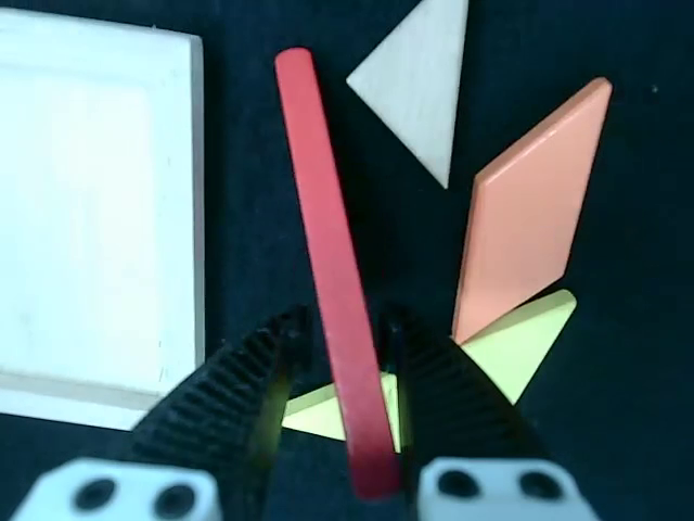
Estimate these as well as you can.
| lens-to-pale triangle at (416, 81) distance | 11.1 cm |
| the orange parallelogram at (530, 211) vs the yellow triangle at (511, 357) closest | The orange parallelogram |
| viewer distance to the spot at pixel (628, 383) | 15.8 cm |
| the tray at (97, 206) depth | 13.4 cm |
